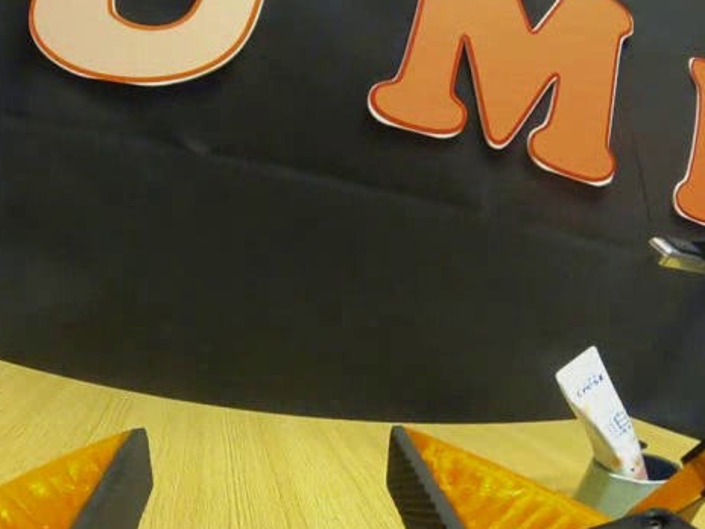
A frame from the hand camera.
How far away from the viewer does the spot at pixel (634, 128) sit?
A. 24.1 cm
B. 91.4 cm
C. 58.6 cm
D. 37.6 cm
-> C. 58.6 cm
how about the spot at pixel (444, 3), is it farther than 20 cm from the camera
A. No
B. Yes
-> B. Yes
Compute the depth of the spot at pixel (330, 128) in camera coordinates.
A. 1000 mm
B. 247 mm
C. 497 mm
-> C. 497 mm
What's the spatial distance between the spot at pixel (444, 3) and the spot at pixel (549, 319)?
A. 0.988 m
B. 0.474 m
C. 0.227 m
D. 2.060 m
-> B. 0.474 m
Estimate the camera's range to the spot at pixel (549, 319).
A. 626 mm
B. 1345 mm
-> A. 626 mm
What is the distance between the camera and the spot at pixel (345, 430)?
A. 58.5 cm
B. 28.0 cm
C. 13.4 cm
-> A. 58.5 cm
